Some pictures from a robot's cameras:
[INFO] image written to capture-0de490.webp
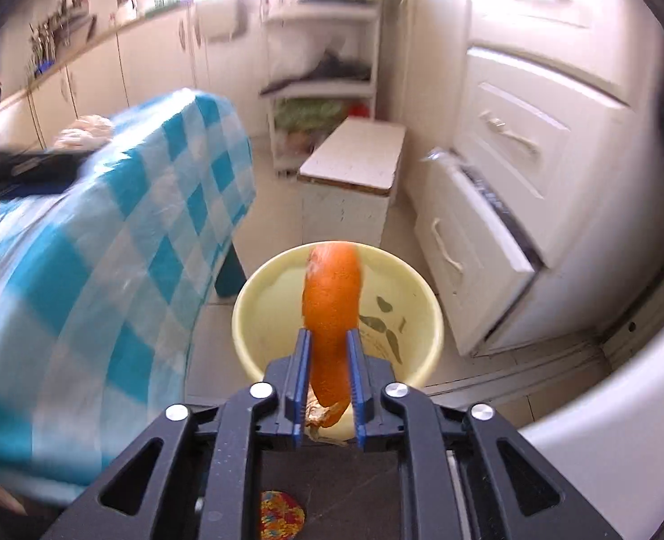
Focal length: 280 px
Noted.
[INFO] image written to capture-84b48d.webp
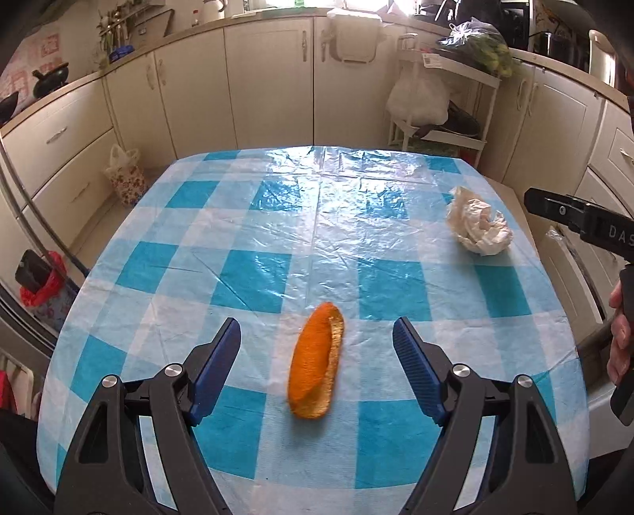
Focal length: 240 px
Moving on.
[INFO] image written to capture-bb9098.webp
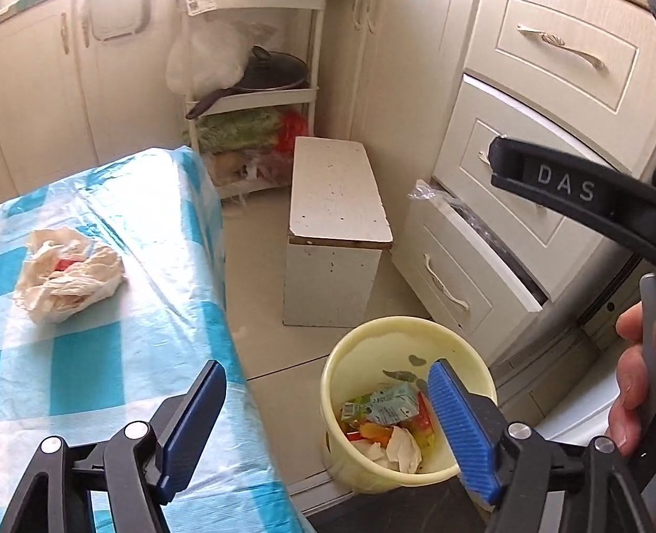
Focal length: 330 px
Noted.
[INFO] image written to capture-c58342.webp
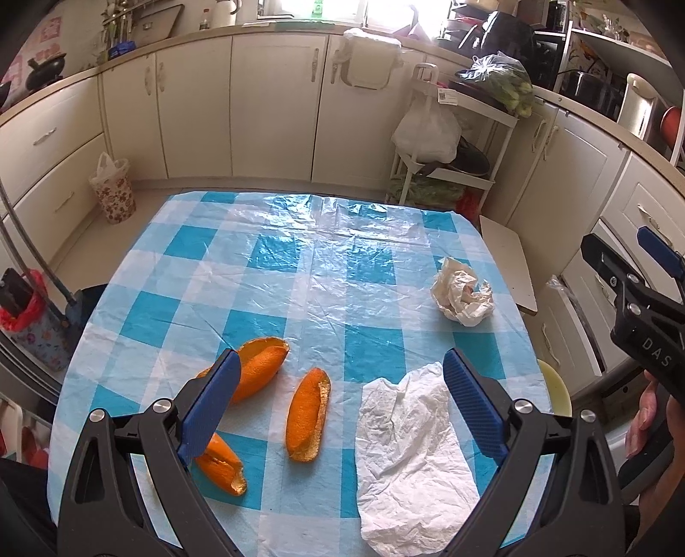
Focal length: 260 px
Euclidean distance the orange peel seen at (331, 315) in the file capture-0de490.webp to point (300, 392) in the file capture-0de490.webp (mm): 46
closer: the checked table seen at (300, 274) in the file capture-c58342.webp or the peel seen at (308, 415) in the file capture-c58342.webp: peel
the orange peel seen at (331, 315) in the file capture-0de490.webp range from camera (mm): 122
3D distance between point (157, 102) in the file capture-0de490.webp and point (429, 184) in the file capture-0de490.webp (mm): 518
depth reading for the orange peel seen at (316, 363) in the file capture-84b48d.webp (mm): 125
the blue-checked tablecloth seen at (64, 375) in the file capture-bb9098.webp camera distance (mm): 139
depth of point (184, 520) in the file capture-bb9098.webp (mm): 102
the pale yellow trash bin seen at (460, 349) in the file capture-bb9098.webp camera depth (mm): 399
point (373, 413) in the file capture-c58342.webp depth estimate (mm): 187
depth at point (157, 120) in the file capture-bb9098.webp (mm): 860
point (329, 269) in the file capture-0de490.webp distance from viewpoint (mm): 133
